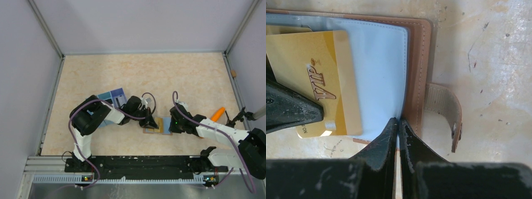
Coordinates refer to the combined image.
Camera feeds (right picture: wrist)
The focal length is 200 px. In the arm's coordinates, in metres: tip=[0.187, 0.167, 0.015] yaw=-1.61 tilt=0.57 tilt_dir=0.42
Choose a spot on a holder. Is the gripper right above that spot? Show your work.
Holder: pixel (417, 52)
Going straight down, the gripper lands at: (400, 117)
Gap right in the image ≈ 0.013 m
Gap up in the image ≈ 0.052 m
Image right, in the arm's axes = (cos(yaw), sin(yaw)) = (cos(-1.61), sin(-1.61)) = (-0.039, -0.999)
Image up, in the arm's axes = (-sin(yaw), cos(yaw)) = (0.999, -0.039)
Move = gap right × image right + gap up × image up = 0.013 × (-0.039, -0.999) + 0.052 × (0.999, -0.039) = (0.051, -0.015) m
New position = tip + move = (0.187, 0.167) + (0.051, -0.015) = (0.238, 0.152) m
Length of the move = √(0.051² + (-0.015)²) = 0.053 m
Lined up (within 0.02 m)? 0.053 ≥ 0.02, so no
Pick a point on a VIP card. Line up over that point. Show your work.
VIP card: pixel (325, 74)
Going straight down, the gripper lands at: (400, 117)
Gap right in the image ≈ -0.053 m
Gap up in the image ≈ 0.034 m
Image right, in the arm's axes = (cos(yaw), sin(yaw)) = (cos(-1.61), sin(-1.61)) = (-0.039, -0.999)
Image up, in the arm's axes = (-sin(yaw), cos(yaw)) = (0.999, -0.039)
Move = gap right × image right + gap up × image up = -0.053 × (-0.039, -0.999) + 0.034 × (0.999, -0.039) = (0.036, 0.052) m
New position = tip + move = (0.187, 0.167) + (0.036, 0.052) = (0.223, 0.219) m
Length of the move = √(0.036² + 0.052²) = 0.063 m
Lined up to begin with (within 0.02 m)? 0.063 ≥ 0.02, so no
